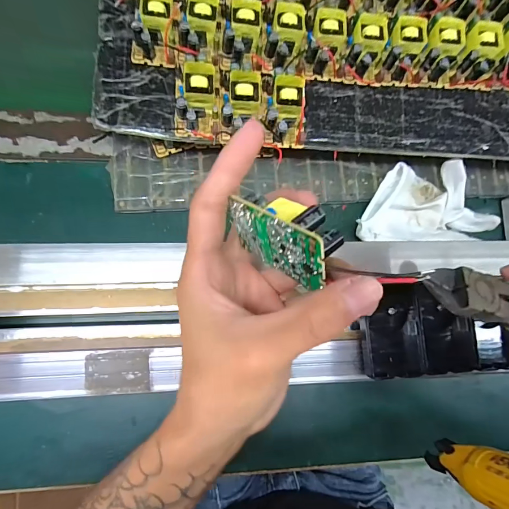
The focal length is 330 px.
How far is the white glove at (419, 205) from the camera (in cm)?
32.5
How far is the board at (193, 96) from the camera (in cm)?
27.6
